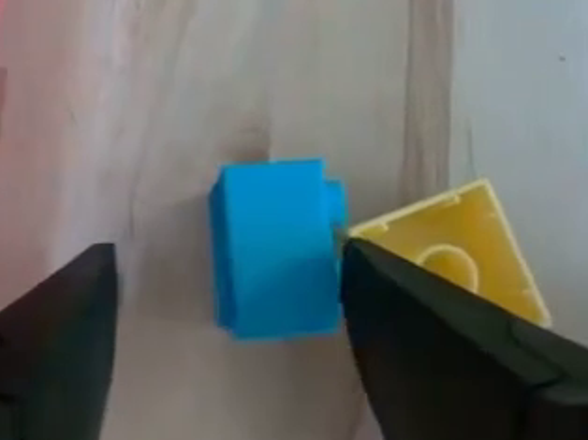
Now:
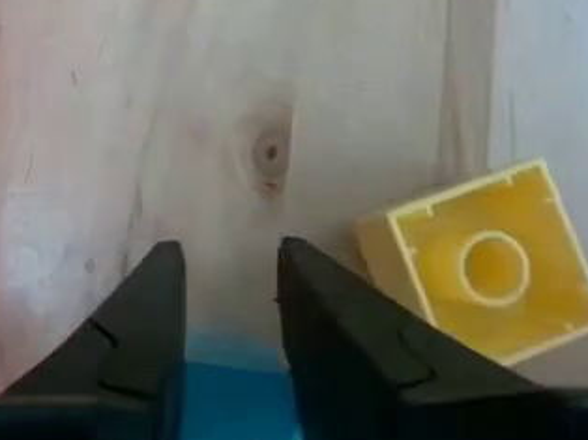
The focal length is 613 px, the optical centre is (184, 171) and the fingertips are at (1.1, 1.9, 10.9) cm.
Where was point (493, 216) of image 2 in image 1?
[443, 230]
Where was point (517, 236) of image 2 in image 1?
[466, 248]
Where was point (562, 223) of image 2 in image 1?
[506, 236]
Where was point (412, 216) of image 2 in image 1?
[371, 231]
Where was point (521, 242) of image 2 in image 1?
[470, 253]
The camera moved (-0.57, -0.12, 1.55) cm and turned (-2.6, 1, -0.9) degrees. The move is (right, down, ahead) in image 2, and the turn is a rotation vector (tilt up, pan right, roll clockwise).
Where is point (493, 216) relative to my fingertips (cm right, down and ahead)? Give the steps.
In image 1: (443, 230)
Lens distortion: small
Without the rotation = (443, 230) rotated by (2.6, -1, 0.9) degrees = (429, 206)
Disparity in x = 429 - 493 = -64 px
Pixels from centre = 429 - 184 = 245 px
Depth = (focal length * move right - pixels from centre * move ahead) / disparity = (613 * (-0.57) - 245 * 1.55) / (-64) = (-349.41 - 379.75) / (-64) = -729.16 / (-64) = 11.4 cm
Right of the camera = (x - centre x) * depth / focal length = (493 - 184) * 11.4 / 613 = 5.7 cm
Down from the camera = (y - centre y) * depth / focal length = (216 - 171) * 11.4 / 613 = 0.8 cm
From the fingertips = (right, down, depth) - fingertips = (5.7, 0.8, 11.4) - (1.1, 1.9, 10.9) = (4.6, -1.1, 0.5) cm
Between the fingers? maybe
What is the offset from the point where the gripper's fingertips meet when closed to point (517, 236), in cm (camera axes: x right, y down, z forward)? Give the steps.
In image 1: (466, 248)
Lens distortion: small
Without the rotation = (466, 248) rotated by (2.6, -1, 0.9) degrees = (451, 224)
Disparity in x = 451 - 517 = -66 px
Pixels from centre = 451 - 184 = 267 px
Depth = (focal length * move right - pixels from centre * move ahead) / disparity = (613 * (-0.57) - 267 * 1.55) / (-66) = (-349.41 - 413.85) / (-66) = -763.26 / (-66) = 11.6 cm
Right of the camera = (x - centre x) * depth / focal length = (517 - 184) * 11.6 / 613 = 6.3 cm
Down from the camera = (y - centre y) * depth / focal length = (236 - 171) * 11.6 / 613 = 1.2 cm
From the fingertips = (right, down, depth) - fingertips = (6.3, 1.2, 11.6) - (1.1, 1.9, 10.9) = (5.2, -0.7, 0.7) cm
Between the fingers? no
